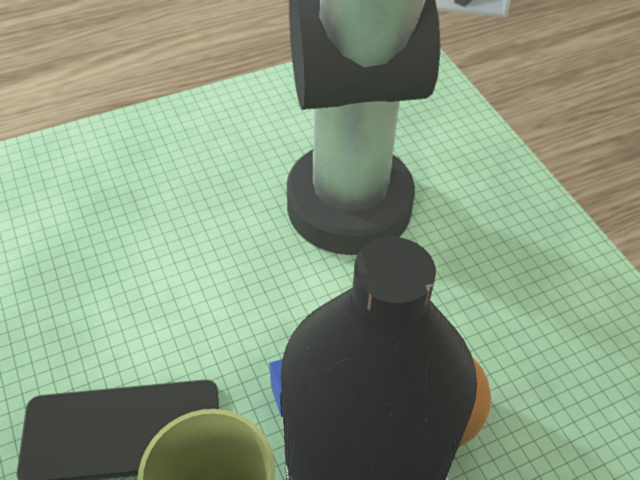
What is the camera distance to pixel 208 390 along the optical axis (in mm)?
575

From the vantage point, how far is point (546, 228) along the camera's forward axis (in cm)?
69.1

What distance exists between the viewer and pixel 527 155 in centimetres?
75.0

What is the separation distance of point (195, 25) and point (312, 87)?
1672 millimetres

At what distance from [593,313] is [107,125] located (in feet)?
1.653

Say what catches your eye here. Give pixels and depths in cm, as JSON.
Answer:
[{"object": "bottle", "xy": [377, 376], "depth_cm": 29.0}]

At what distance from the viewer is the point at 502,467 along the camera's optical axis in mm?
548

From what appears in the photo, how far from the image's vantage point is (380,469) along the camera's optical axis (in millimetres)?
310

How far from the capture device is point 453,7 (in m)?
2.139

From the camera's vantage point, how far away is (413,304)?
0.877 ft

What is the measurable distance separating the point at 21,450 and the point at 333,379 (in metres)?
0.343

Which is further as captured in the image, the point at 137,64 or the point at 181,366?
the point at 137,64

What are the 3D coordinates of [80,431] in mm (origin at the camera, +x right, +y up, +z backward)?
(-177, -142, -552)

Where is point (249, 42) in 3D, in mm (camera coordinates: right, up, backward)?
(-193, 540, -2042)

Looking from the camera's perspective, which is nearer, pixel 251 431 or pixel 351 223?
pixel 251 431

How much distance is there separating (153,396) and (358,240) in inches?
8.44

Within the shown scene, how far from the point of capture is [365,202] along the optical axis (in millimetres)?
649
